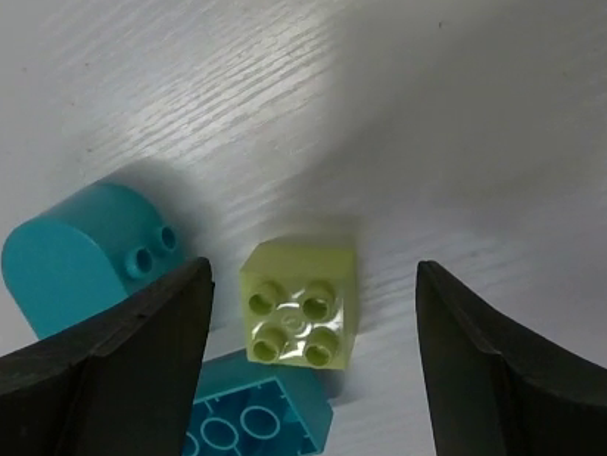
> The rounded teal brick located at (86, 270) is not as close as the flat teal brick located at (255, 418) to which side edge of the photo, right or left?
Right.
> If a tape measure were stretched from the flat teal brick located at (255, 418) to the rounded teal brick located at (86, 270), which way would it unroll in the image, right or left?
Left.
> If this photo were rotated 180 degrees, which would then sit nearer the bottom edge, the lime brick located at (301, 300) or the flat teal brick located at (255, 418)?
The lime brick.
